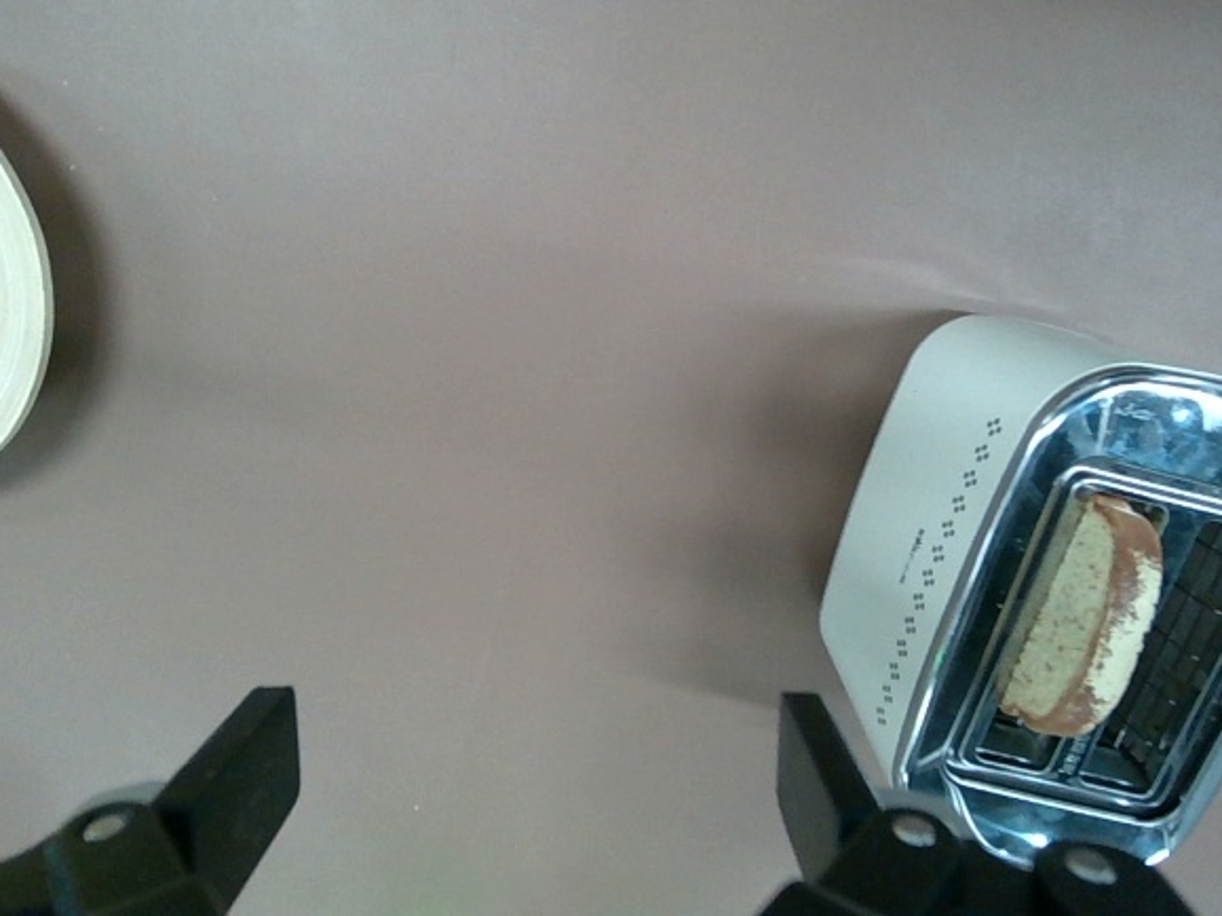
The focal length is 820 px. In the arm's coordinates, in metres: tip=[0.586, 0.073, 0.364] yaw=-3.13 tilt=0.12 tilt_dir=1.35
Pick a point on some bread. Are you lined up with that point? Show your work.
Bread: pixel (1090, 611)
Going straight down, the gripper lands at: (594, 373)
Gap right in the image ≈ 0.204 m
Gap up in the image ≈ -0.058 m
Image right, in the arm's axes = (cos(yaw), sin(yaw)) = (cos(-3.13), sin(-3.13)) = (-1.000, -0.012)
Image up, in the arm's axes = (-sin(yaw), cos(yaw)) = (0.012, -1.000)
Move = gap right × image right + gap up × image up = 0.204 × (-1.000, -0.012) + (-0.058) × (0.012, -1.000) = (-0.205, 0.056) m
Goal = tip + move = (0.586, 0.073) + (-0.205, 0.056) = (0.381, 0.129) m
Length of the move = √((-0.205)² + 0.056²) = 0.213 m
Lined up (within 0.02 m)? 0.213 ≥ 0.02, so no
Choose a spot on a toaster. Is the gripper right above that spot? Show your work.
Toaster: pixel (1014, 418)
Going straight down, the gripper lands at: (594, 373)
Gap right in the image ≈ 0.190 m
Gap up in the image ≈ 0.009 m (measured parallel to the ground, though from here the point appears below the landing spot)
Image right, in the arm's axes = (cos(yaw), sin(yaw)) = (cos(-3.13), sin(-3.13)) = (-1.000, -0.012)
Image up, in the arm's axes = (-sin(yaw), cos(yaw)) = (0.012, -1.000)
Move = gap right × image right + gap up × image up = 0.190 × (-1.000, -0.012) + 0.009 × (0.012, -1.000) = (-0.190, -0.011) m
Goal = tip + move = (0.586, 0.073) + (-0.190, -0.011) = (0.396, 0.062) m
Length of the move = √((-0.190)² + (-0.011)²) = 0.190 m
Lined up (within 0.02 m)? 0.190 ≥ 0.02, so no
